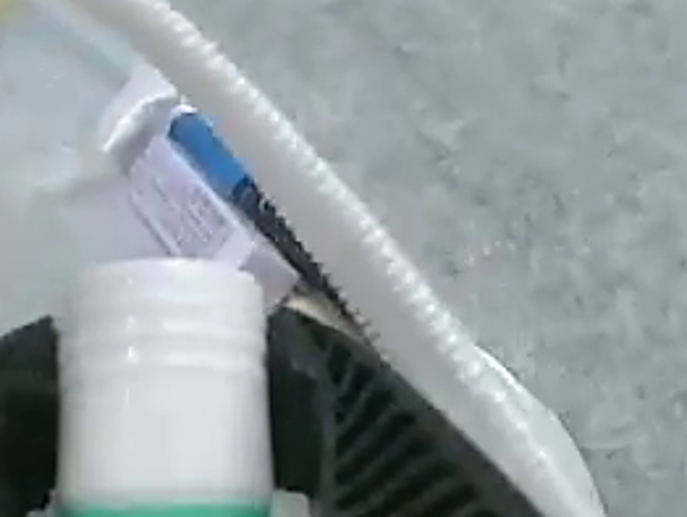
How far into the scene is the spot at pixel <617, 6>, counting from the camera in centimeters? It's about 38.4 centimetres away.
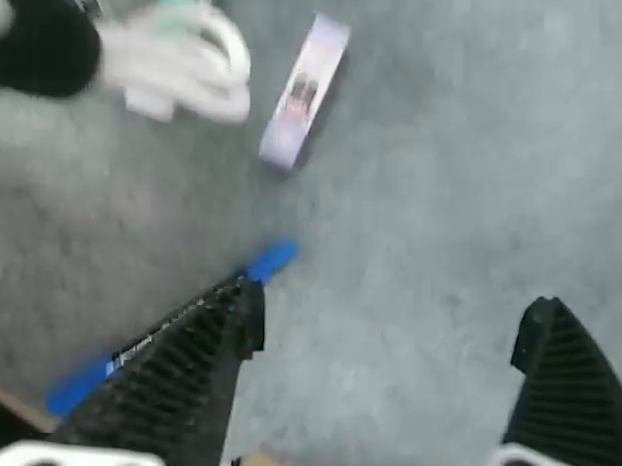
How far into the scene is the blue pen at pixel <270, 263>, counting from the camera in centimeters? It's about 23.6 centimetres away.
